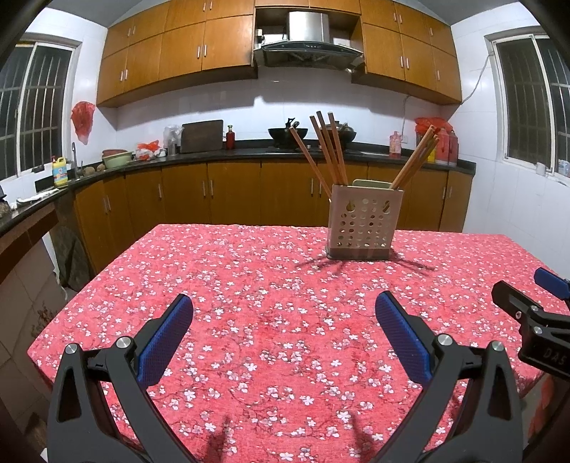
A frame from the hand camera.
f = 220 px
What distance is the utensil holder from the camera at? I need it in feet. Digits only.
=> 1.3
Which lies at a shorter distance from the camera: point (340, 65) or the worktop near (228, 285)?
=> worktop near (228, 285)
